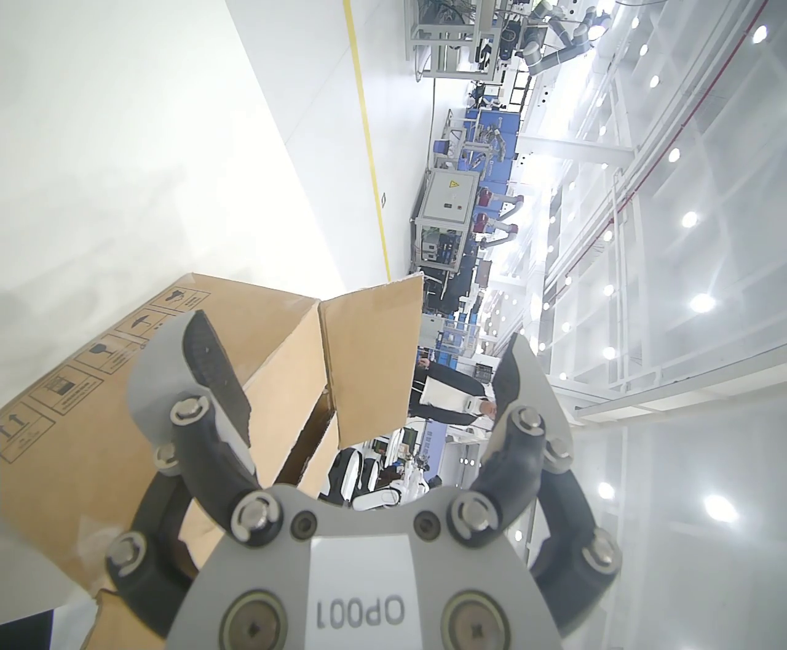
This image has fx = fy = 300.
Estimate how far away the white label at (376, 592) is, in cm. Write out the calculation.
Real size ≈ 2.0 cm
Edge pixels: (308, 592), (417, 592)
Apparent size = 417 − 308 = 109 px
Distance = focal length × real size / apparent size = 300 × 2.0 / 109 = 5.5 cm
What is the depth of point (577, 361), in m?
6.398
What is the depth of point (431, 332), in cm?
754.6
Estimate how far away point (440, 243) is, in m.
4.985
